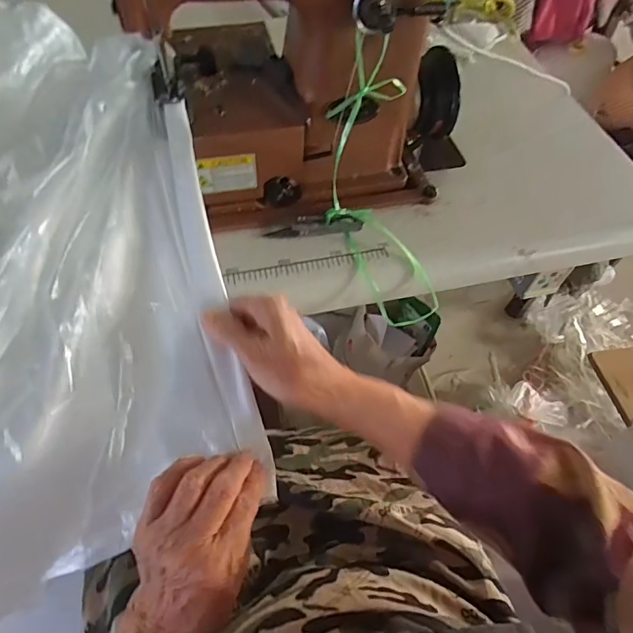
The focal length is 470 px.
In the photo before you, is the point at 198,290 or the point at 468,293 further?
the point at 468,293

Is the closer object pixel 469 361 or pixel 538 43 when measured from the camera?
pixel 538 43

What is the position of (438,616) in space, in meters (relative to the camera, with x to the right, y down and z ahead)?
(0.100, 0.247, 0.383)

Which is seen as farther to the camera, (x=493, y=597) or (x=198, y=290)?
(x=493, y=597)

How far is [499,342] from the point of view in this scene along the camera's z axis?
4.531ft

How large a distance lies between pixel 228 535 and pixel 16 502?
16.2 centimetres

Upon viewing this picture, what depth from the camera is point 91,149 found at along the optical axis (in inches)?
15.54

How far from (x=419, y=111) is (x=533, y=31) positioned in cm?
74.0

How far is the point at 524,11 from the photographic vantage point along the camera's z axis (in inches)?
38.38

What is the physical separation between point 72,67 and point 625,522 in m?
0.612

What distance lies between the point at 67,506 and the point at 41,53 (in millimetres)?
469

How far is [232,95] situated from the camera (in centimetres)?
43.9

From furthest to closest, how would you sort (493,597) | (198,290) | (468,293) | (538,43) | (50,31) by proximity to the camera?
(468,293) → (538,43) → (50,31) → (493,597) → (198,290)

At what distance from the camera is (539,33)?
101.5cm

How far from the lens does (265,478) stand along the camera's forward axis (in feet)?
1.103

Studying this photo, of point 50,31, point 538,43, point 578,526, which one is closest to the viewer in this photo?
point 578,526

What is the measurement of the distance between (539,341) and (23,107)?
1236 millimetres

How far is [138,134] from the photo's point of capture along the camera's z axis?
406 mm

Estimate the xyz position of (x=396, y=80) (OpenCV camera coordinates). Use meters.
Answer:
(0.071, -0.209, 0.413)

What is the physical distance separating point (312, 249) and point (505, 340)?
107.0cm

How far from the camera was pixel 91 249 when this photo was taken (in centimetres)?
36.9

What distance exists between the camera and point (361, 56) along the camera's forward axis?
39.0 cm

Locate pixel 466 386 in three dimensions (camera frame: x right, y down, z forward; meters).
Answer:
(0.358, 0.167, 1.116)
